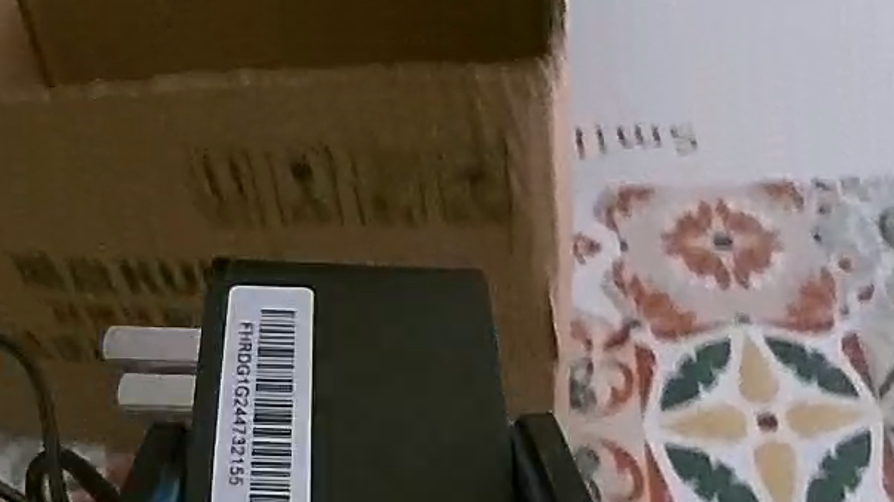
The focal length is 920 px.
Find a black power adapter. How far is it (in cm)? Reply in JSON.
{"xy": [345, 447], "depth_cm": 11.0}
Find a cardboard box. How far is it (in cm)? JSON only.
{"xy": [114, 107], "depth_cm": 22.7}
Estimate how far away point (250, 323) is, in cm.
12.3
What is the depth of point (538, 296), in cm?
23.9
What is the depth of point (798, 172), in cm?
39.9
